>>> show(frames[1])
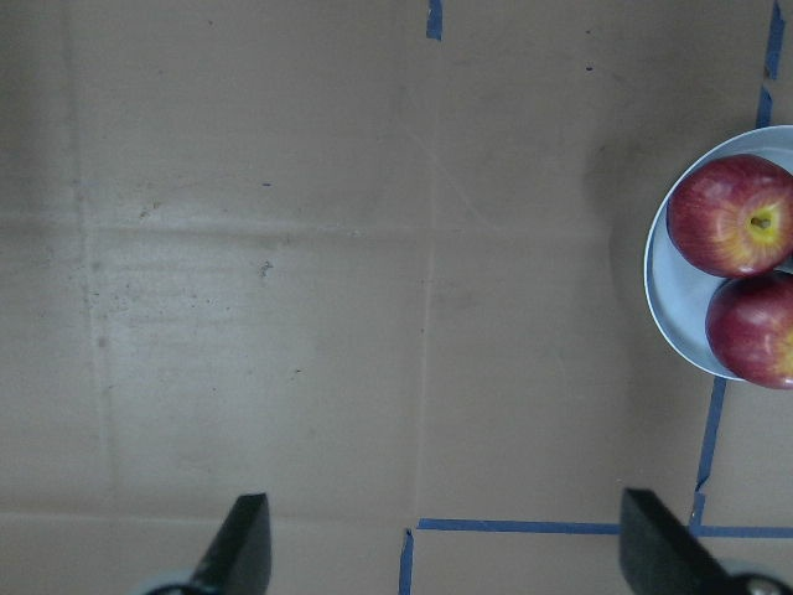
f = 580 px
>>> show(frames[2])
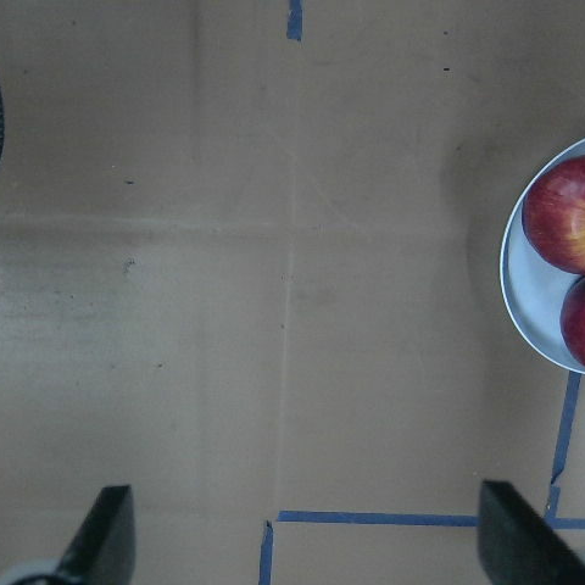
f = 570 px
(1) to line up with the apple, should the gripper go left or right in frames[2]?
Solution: right
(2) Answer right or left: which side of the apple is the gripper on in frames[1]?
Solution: left
